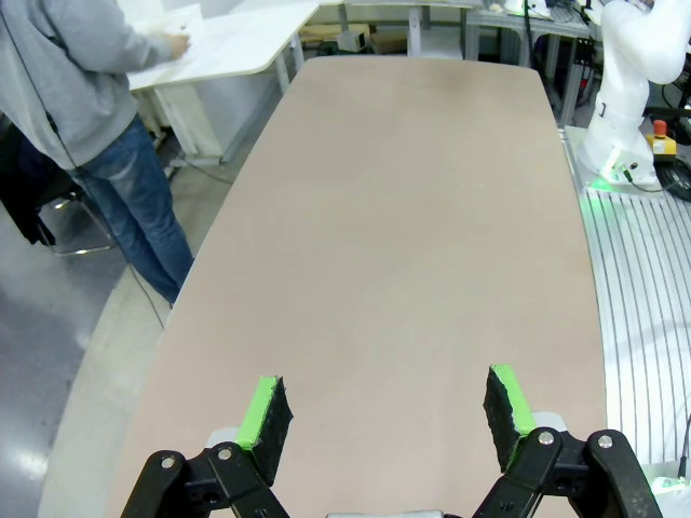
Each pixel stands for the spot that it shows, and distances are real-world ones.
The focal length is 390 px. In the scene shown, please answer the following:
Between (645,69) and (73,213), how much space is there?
118.23 inches

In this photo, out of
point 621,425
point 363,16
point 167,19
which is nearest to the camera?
point 621,425

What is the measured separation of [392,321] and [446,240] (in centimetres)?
15.2

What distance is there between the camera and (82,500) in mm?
1167

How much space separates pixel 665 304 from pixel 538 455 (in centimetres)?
76.2

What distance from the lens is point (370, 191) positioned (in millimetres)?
634

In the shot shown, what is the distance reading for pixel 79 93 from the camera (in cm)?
71.0

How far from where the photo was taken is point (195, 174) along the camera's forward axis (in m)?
2.188

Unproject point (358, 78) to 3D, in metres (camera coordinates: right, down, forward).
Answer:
(0.028, -0.451, 0.865)

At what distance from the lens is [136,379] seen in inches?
58.61

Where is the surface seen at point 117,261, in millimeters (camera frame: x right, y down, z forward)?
(-1279, -23, 1915)

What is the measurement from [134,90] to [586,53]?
2.129 metres

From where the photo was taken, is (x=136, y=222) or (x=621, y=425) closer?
(x=621, y=425)

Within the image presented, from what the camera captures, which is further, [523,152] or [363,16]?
[363,16]

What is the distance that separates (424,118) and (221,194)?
5.062 ft

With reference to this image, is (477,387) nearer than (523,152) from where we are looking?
Yes

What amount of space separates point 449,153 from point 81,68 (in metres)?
0.865

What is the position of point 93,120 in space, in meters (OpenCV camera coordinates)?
(-0.634, -0.364, 0.784)

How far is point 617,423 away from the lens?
48.3 centimetres

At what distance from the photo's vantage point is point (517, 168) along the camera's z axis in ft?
2.063

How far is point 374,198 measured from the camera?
62.4 centimetres

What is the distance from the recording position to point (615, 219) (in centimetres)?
71.2

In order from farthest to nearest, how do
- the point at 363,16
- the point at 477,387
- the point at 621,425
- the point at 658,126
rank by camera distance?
1. the point at 363,16
2. the point at 658,126
3. the point at 621,425
4. the point at 477,387
